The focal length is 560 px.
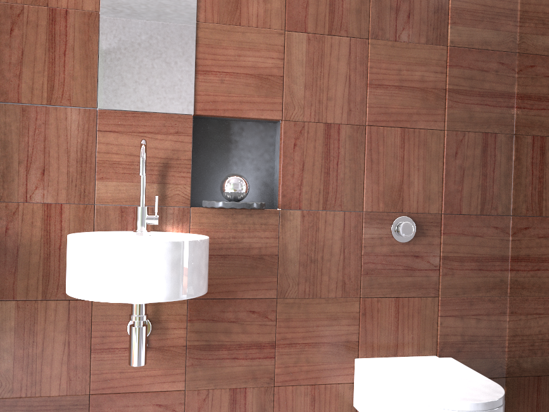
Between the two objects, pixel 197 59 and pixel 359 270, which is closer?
pixel 197 59

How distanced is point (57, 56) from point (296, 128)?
0.83m

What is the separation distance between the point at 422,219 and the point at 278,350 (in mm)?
727

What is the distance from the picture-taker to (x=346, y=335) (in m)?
2.07

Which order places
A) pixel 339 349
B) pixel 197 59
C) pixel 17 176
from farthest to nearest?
1. pixel 339 349
2. pixel 197 59
3. pixel 17 176

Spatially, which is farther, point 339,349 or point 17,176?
point 339,349

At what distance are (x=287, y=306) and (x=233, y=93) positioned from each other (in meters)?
0.78

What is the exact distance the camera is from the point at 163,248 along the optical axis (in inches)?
60.0

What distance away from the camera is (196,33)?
6.35ft

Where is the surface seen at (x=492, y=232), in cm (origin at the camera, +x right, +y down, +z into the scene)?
(85, 10, 218)

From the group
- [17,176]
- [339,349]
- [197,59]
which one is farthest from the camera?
[339,349]

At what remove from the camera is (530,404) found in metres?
2.05

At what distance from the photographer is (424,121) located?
2.11 metres

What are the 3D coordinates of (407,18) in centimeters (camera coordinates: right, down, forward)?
(50, -70, 209)

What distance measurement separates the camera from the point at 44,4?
5.99 ft

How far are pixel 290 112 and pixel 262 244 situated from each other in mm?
483

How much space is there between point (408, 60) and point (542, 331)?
1.10m

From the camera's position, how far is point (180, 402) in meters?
1.94

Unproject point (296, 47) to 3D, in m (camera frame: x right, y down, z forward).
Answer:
(0.08, -0.56, 2.01)

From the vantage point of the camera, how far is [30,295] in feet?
6.02

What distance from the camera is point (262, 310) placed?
2000 millimetres

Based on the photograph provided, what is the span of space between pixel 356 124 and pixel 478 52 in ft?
1.86

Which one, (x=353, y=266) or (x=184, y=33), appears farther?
(x=353, y=266)
